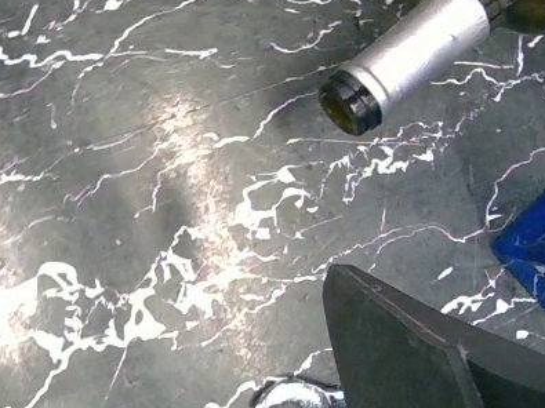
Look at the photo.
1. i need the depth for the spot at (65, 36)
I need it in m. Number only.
0.304
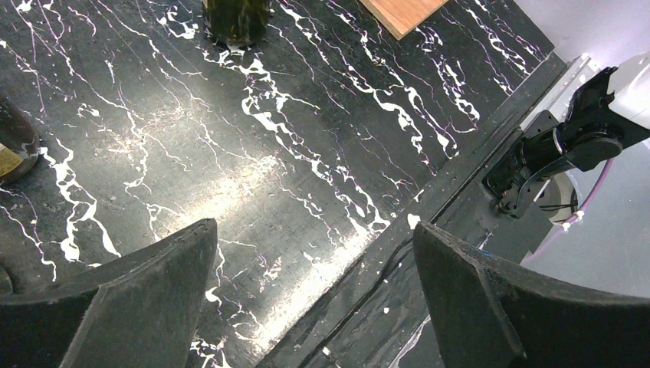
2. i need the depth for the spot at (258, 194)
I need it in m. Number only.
0.347
